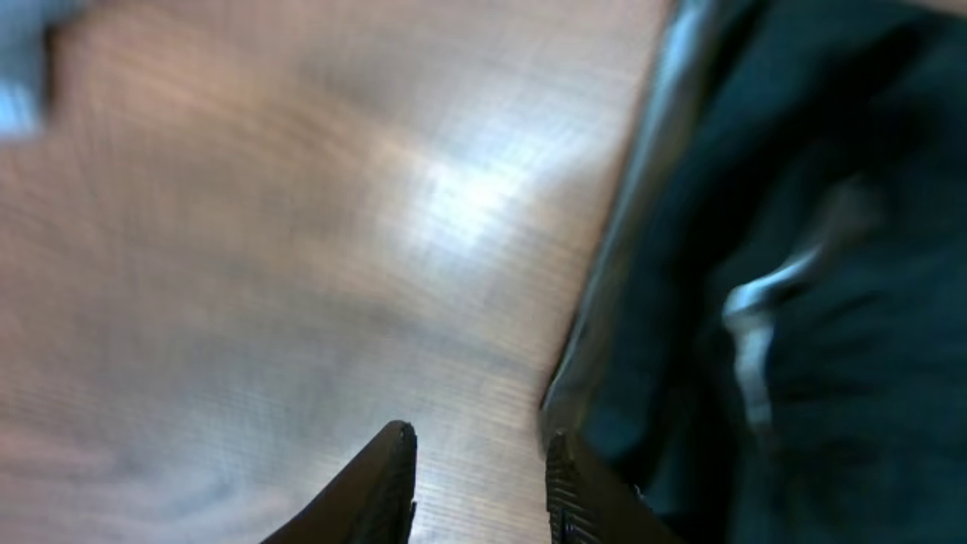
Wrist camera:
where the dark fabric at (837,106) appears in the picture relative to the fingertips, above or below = above
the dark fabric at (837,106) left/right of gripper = right
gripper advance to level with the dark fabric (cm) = 18
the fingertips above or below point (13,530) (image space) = above
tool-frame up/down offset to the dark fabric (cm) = up: 4
